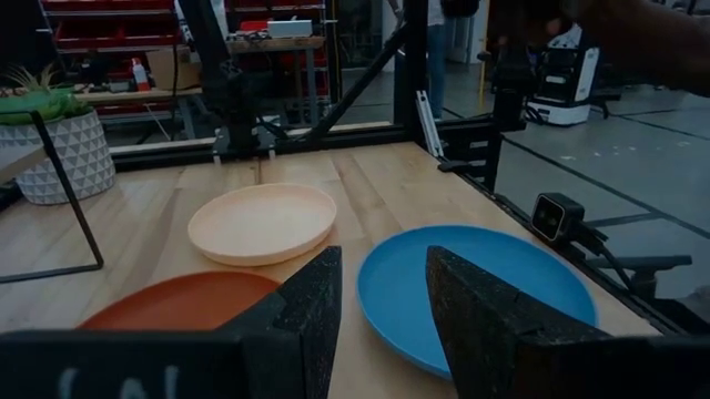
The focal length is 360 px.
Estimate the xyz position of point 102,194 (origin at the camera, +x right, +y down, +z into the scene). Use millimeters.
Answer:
(-419, -14, 586)

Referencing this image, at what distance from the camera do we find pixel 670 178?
2.523 m

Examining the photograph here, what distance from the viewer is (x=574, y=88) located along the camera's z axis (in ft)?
11.416

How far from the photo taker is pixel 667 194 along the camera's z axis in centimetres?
231.6

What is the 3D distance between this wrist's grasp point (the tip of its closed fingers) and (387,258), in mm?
269

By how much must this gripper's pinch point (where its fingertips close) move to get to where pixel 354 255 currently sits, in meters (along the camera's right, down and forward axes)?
(-0.014, 0.041, 0.305)

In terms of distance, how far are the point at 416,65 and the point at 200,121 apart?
284.4 cm

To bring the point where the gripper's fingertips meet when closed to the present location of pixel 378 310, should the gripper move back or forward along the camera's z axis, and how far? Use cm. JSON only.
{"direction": "forward", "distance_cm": 20.9}

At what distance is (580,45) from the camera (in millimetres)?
3338

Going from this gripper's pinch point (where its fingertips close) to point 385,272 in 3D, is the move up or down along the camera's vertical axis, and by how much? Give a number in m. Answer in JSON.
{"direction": "down", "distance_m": 0.051}

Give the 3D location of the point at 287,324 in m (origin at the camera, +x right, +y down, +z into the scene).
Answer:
(-0.012, 0.021, 0.062)

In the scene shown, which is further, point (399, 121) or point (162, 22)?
point (162, 22)

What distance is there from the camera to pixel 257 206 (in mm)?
532

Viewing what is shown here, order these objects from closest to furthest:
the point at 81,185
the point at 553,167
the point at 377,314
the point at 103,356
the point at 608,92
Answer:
the point at 103,356 < the point at 377,314 < the point at 81,185 < the point at 553,167 < the point at 608,92

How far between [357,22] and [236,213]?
4864 millimetres

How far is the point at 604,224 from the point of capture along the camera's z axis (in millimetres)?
2021

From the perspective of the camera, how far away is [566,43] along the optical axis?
3352 mm

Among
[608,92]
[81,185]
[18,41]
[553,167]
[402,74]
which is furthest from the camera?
[608,92]

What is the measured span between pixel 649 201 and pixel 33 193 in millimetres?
2893

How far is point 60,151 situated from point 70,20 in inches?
148.90

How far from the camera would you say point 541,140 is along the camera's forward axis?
3.399m

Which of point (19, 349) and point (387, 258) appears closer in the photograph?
point (19, 349)

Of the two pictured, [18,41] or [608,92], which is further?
[608,92]

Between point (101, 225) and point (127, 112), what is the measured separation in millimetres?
3544

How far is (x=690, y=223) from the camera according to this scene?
6.575ft

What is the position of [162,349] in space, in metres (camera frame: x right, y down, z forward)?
(-0.019, 0.014, 0.034)

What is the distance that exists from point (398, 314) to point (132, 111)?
388.7 centimetres
